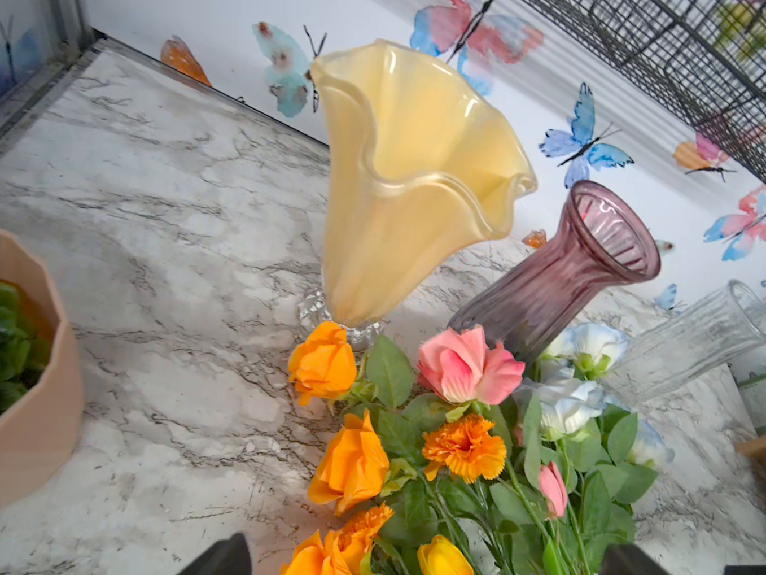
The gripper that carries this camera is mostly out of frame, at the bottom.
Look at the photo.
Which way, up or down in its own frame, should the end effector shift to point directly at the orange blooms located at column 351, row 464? down
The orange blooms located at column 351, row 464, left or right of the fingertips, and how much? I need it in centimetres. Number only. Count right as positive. -5.5
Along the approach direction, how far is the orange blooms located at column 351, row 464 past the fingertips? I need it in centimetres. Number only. 16.2
